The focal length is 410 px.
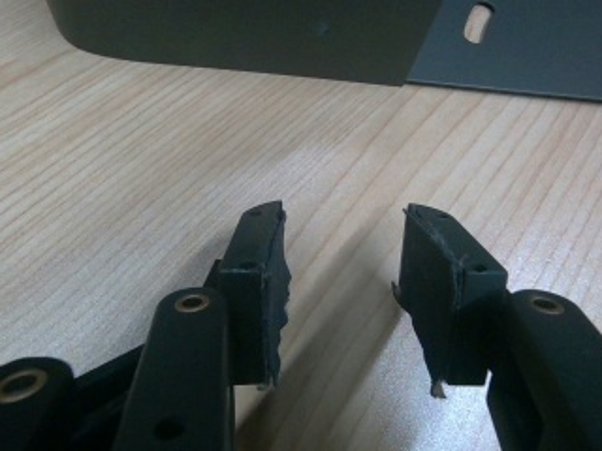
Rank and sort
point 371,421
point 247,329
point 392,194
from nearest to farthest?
1. point 247,329
2. point 371,421
3. point 392,194

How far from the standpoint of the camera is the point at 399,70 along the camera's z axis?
137 millimetres

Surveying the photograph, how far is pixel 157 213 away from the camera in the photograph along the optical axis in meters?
0.115

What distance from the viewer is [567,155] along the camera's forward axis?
13.9 centimetres

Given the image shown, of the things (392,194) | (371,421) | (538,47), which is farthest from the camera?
(538,47)

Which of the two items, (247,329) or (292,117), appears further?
(292,117)

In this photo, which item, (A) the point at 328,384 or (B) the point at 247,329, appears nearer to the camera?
(B) the point at 247,329

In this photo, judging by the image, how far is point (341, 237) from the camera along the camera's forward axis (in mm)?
117

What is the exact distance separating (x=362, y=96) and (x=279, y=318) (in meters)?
0.088

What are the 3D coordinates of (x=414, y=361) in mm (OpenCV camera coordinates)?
(30, 35, 105)

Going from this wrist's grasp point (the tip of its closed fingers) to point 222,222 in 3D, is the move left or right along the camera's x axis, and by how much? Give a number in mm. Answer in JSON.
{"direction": "left", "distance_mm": 33}

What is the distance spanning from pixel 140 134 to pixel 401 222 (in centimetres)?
8.3

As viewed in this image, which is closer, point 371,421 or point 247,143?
point 371,421

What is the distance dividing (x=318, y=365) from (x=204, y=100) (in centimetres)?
8.9

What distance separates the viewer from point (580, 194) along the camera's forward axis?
0.132 metres

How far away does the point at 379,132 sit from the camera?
0.134 meters

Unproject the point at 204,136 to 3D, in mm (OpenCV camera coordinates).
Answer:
(-30, -28, 127)

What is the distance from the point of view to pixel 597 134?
0.472 feet

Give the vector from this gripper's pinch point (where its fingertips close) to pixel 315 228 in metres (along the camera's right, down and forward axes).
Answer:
(-0.007, -0.007, 0.005)

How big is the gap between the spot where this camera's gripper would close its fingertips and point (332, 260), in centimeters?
0.4

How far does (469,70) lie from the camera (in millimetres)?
147

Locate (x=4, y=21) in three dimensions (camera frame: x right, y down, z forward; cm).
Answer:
(-9.9, -6.8, 13.7)

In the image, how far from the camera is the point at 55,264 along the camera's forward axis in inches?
4.18

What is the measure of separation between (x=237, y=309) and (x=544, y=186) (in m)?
0.113

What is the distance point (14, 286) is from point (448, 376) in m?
0.104

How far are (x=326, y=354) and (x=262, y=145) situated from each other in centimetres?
6.5

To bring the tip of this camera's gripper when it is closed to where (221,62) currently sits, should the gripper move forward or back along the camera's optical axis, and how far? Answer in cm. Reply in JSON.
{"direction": "forward", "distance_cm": 2.2}
